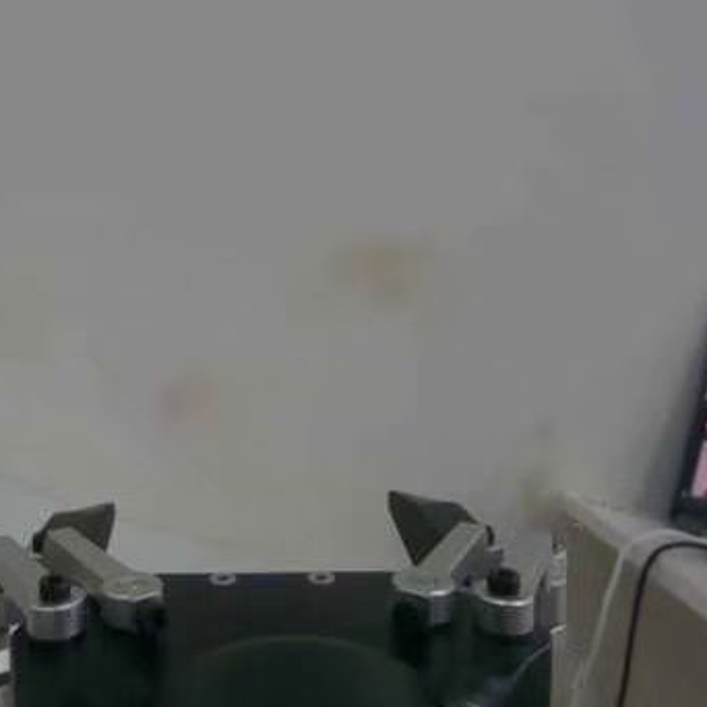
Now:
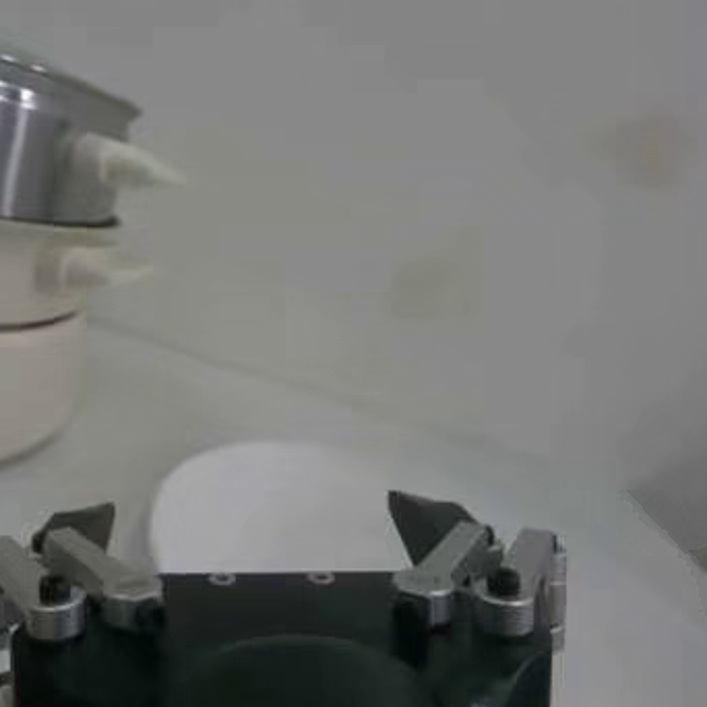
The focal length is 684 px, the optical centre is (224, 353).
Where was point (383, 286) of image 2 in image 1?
[153, 393]
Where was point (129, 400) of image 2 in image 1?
out of view
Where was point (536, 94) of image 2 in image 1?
[290, 216]
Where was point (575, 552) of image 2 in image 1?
hidden
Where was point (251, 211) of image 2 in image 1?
[20, 317]
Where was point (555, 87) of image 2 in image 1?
[306, 211]
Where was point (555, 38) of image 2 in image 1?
[304, 166]
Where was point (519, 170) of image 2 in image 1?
[278, 285]
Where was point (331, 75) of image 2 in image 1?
[98, 188]
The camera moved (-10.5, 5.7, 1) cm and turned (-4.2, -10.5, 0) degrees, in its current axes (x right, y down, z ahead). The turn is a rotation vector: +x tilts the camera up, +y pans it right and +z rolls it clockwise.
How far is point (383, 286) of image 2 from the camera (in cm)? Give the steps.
In image 1: (153, 393)
Lens distortion: small
Corrected for the turn = (153, 393) rotated by (4.2, 10.5, 0) degrees = (279, 343)
Disparity in x = 279 - 383 = -104 px
Pixels from centre = 279 - 224 = 55 px
Depth = (focal length * move right - pixels from centre * move ahead) / disparity = (684 * (-10.5) - 55 * 1) / (-104) = (-7182 - 55) / (-104) = -7237 / (-104) = 69.6 cm
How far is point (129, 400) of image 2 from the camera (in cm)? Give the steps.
In image 1: out of view, so can't triangulate
Depth ≈ 56.6 cm
